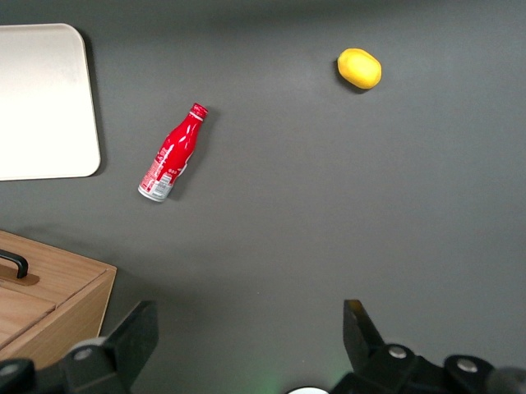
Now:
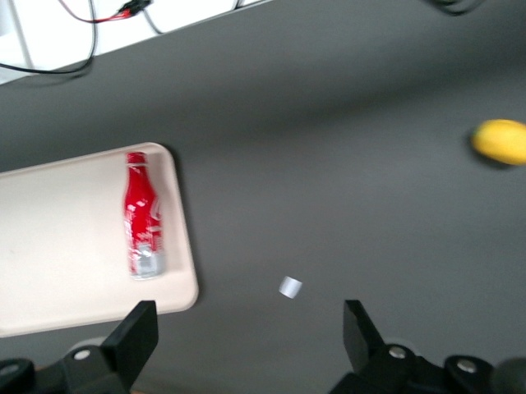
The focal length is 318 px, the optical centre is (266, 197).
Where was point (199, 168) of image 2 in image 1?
[109, 56]
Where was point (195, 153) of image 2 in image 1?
[106, 41]
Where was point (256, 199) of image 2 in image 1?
[157, 91]
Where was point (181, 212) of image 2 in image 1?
[90, 93]
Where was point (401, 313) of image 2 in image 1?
[265, 199]
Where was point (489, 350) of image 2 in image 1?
[327, 235]
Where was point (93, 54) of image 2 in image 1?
out of view
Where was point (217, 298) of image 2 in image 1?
[117, 171]
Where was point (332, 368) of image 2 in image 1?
[207, 238]
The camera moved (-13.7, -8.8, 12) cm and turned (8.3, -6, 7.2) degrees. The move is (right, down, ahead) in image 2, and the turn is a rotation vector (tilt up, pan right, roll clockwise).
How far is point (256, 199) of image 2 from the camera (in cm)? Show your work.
In image 1: (157, 91)
Lens distortion: small
With the camera's turn undone = (157, 91) rotated by (-8.3, 6, -7.2) degrees = (187, 154)
Shift in x = 187 - 256 = -69 px
Pixels from centre = 187 - 266 = -79 px
Depth = (focal length * move right - pixels from centre * move ahead) / shift = (318 * (-13.7) - (-79) * 12) / (-69) = (-4356.6 - (-948)) / (-69) = -3408.6 / (-69) = 49.4 cm
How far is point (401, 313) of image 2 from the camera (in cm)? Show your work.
In image 1: (265, 199)
Lens distortion: small
With the camera's turn undone = (265, 199) rotated by (-8.3, 6, -7.2) degrees = (302, 243)
Shift in x = 302 - 401 = -99 px
Pixels from centre = 302 - 266 = 36 px
Depth = (focal length * move right - pixels from centre * move ahead) / shift = (318 * (-13.7) - 36 * 12) / (-99) = (-4356.6 - 432) / (-99) = -4788.6 / (-99) = 48.4 cm
